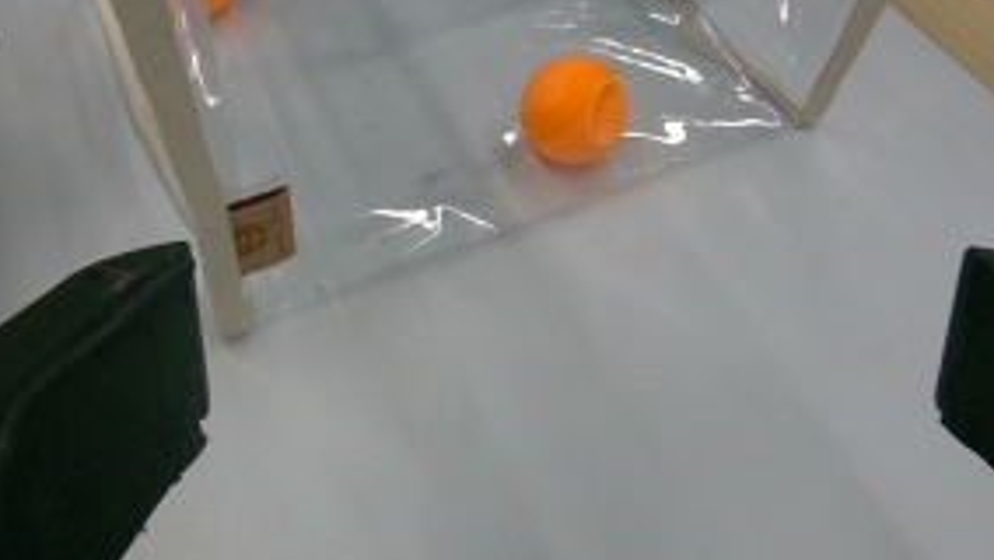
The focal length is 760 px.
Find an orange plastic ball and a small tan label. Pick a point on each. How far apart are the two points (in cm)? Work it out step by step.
Orange plastic ball: pixel (572, 110), depth: about 26.9 cm
Small tan label: pixel (257, 215), depth: about 20.7 cm
Gap across the image: about 9.9 cm
Depth gap = 26.9 - 20.7 = 6.2 cm
Straight-line distance = sqrt(gap across the image^2 + depth gap^2) = sqrt(9.9^2 + 6.2^2) = 11.7 cm
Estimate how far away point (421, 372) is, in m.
0.244
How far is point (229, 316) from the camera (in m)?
0.230
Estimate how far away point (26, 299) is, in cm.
24.9
